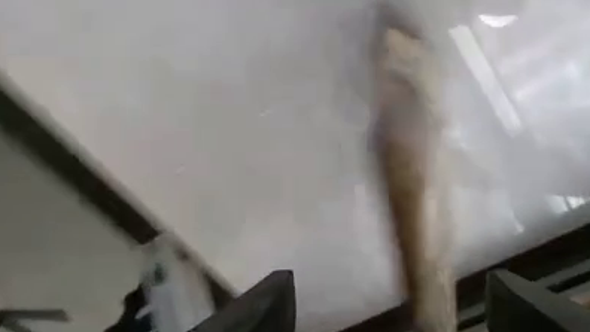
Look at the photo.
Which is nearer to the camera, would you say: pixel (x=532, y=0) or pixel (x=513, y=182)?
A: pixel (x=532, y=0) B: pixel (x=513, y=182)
A
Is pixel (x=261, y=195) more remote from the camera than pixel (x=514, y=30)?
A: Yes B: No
A
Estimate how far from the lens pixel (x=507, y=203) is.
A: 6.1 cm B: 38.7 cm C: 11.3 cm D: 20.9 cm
D
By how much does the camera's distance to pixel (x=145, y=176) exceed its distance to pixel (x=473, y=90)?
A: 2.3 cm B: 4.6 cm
B
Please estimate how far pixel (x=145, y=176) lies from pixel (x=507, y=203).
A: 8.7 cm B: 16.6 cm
B
